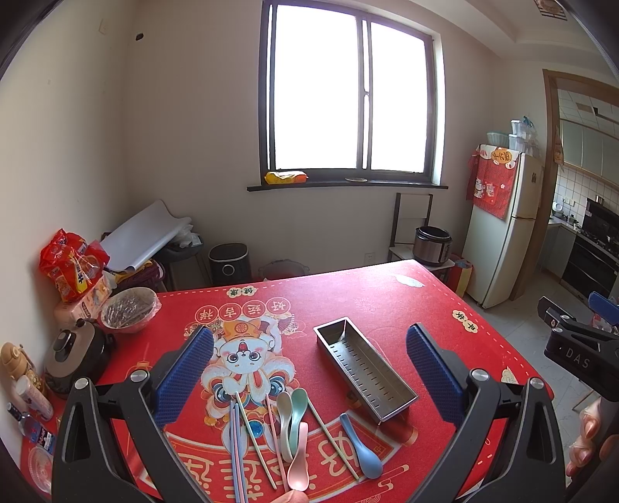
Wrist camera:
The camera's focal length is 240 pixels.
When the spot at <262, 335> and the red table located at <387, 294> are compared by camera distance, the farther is the red table located at <387, 294>.
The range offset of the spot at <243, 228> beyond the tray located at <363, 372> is 94cm.
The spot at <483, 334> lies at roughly 53cm from the camera.
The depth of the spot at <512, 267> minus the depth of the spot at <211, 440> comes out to 117cm.
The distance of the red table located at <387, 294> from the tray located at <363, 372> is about 32cm.
